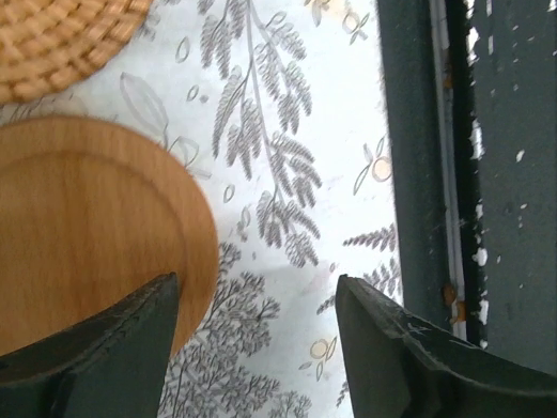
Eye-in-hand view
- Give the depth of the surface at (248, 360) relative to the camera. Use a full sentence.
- The image puts the surface at (248, 360) at a depth of 171mm.
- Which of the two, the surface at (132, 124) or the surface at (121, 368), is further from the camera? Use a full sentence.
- Out of the surface at (132, 124) and the surface at (121, 368), the one further from the camera is the surface at (132, 124).
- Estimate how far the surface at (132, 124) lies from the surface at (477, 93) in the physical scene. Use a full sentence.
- The 3D distance between the surface at (477, 93) and the surface at (132, 124) comes to 127mm.
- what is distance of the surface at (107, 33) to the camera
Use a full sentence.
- The surface at (107, 33) is at a depth of 134mm.
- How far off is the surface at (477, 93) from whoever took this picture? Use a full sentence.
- The z-distance from the camera to the surface at (477, 93) is 178mm.
